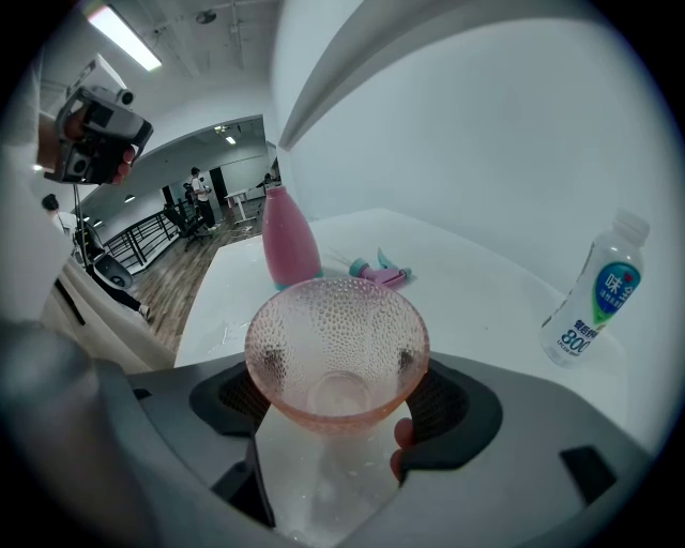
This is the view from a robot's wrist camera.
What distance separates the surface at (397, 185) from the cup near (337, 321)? Roughly 24.6 in
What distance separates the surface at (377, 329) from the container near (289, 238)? Roughly 6.6 in
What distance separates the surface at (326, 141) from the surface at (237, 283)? Roughly 47.6 in
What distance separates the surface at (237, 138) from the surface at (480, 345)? Roughly 264.0 in
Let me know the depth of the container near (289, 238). Roughly 8.3 in
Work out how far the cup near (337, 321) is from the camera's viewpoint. Roughly 3.9 in
